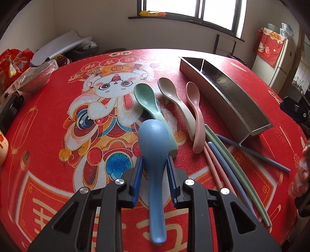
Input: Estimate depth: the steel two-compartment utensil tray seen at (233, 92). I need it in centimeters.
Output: 23.4cm
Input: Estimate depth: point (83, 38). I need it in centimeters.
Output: 67.5cm
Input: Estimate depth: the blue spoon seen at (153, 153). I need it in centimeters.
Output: 11.4cm
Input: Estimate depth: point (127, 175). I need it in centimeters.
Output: 8.8cm
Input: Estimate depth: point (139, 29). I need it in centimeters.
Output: 85.3cm
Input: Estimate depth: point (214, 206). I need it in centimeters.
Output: 6.0cm
